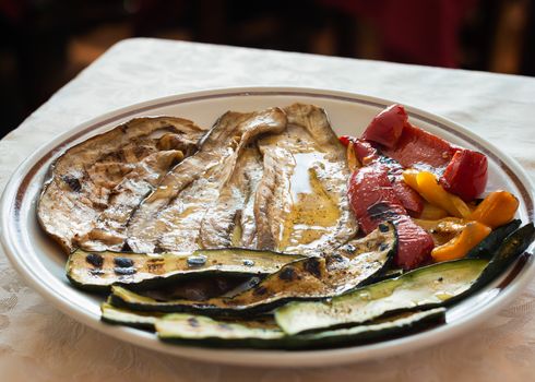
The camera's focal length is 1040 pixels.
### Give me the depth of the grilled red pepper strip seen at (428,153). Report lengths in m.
The grilled red pepper strip seen at (428,153) lies at roughly 0.536 meters from the camera.

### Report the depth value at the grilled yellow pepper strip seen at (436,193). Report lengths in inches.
Seen from the camera, the grilled yellow pepper strip seen at (436,193) lies at a depth of 19.7 inches.

